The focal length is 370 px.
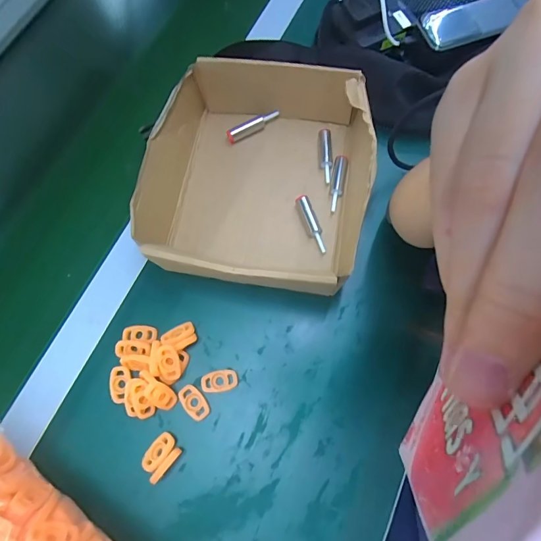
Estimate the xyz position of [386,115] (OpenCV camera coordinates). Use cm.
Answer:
(12.7, -16.9, 40.8)

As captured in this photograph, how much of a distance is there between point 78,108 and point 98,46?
294 millimetres

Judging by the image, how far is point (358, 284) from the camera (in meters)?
0.369

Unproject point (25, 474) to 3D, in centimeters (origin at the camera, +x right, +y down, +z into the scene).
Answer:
(-18.6, 15.5, 28.4)

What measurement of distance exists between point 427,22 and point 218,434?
0.484 m

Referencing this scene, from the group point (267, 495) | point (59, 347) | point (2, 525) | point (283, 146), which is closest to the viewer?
point (2, 525)

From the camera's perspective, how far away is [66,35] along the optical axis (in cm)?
128.5

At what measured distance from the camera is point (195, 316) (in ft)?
1.205

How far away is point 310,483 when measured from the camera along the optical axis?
0.313 metres

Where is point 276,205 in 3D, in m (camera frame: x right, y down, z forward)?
(0.007, -0.071, 0.407)

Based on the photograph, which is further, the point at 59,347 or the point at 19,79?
the point at 19,79

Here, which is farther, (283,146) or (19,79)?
(19,79)

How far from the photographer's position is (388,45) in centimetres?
42.3

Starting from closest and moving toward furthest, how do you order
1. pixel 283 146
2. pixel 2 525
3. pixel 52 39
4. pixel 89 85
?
1. pixel 2 525
2. pixel 283 146
3. pixel 52 39
4. pixel 89 85

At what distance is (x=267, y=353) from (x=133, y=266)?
0.159 meters

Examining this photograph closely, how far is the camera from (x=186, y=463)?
0.323 meters

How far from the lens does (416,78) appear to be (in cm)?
39.2

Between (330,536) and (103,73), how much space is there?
165.2 cm

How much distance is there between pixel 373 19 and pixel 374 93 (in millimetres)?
87

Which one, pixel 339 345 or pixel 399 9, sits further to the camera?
pixel 399 9

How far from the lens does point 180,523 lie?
306 millimetres

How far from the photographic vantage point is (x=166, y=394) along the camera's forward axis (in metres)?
0.328

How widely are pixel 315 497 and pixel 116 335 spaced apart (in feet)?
0.756
